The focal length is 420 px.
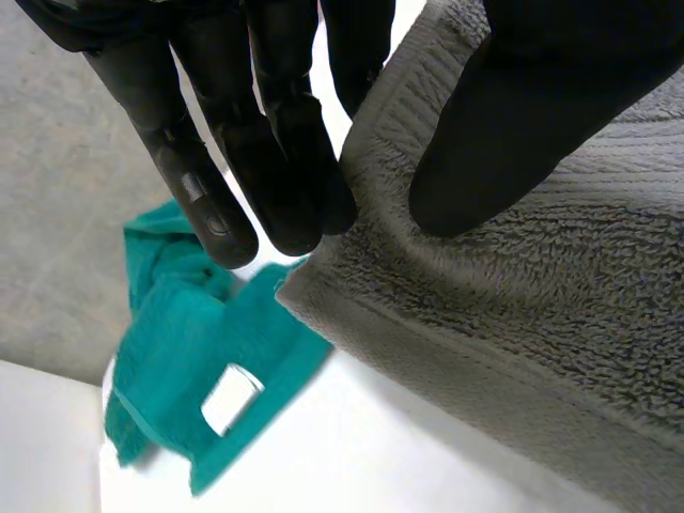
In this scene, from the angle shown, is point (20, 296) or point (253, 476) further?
point (20, 296)

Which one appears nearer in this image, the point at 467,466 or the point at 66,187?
the point at 467,466

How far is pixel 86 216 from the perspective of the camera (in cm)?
55.3

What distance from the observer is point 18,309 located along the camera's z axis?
0.540m

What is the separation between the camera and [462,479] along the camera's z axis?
0.182 metres

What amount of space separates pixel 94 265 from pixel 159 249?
22.3cm

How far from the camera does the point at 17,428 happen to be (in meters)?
0.456

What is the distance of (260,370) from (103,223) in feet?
1.325

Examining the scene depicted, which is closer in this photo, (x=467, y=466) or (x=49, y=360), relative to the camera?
(x=467, y=466)

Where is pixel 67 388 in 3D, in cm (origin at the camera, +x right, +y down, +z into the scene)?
(-36.6, 17.1, 55.2)

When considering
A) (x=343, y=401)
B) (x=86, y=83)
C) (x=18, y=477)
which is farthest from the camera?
(x=86, y=83)

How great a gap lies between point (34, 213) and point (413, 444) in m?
0.549

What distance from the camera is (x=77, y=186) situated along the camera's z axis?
53.9 centimetres

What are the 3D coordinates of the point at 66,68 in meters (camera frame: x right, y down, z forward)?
(-0.335, -0.232, 0.504)

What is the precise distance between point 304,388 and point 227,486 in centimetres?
8.8

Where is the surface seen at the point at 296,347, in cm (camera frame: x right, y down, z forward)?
(-3.1, 5.9, 28.3)

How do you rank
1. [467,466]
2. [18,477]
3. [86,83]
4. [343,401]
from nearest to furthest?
[467,466] < [343,401] < [18,477] < [86,83]

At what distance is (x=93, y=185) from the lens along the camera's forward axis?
548 mm

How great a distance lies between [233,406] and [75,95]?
457mm

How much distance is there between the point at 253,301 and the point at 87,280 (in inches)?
15.62

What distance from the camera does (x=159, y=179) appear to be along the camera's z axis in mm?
587

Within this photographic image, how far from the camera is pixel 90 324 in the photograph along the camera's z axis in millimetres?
589

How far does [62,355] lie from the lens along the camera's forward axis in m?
0.580
